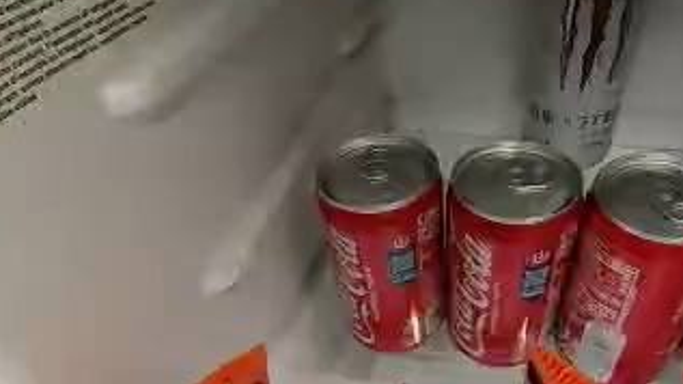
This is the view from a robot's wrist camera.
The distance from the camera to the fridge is thirteen centimetres.
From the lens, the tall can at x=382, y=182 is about twenty-two centimetres away.
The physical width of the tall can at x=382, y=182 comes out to five centimetres.
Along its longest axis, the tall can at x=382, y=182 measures eleven centimetres.
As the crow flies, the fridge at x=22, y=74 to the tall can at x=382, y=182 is thirteen centimetres.
